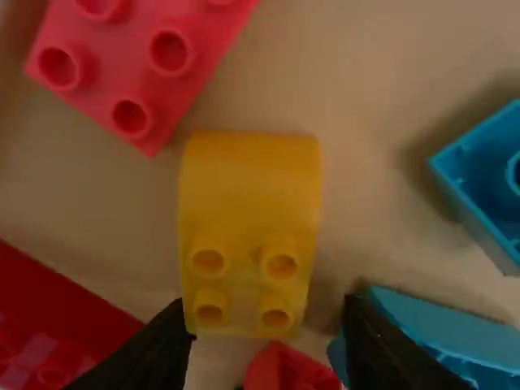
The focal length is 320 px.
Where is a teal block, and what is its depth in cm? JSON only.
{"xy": [487, 179], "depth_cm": 7.2}
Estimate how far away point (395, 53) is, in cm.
7.4
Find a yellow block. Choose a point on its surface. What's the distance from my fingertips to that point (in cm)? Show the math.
Where the fingertips would meet: at (268, 313), depth: about 9.5 cm
Yellow block: at (248, 236), depth: about 7.2 cm
Ahead = object depth - fingertip depth = 7.2 - 9.5 = -2.3 cm
Right of the fingertips: about -0.5 cm
Down from the fingertips: about -2.6 cm
Distance = sqrt(ahead^2 + right^2 + down^2) = sqrt((-2.3)^2 + (-0.5)^2 + (-2.6)^2) = 3.5 cm
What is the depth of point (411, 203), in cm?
9.3
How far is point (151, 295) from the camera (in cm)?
11.2
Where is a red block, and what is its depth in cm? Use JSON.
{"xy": [139, 66], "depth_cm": 6.8}
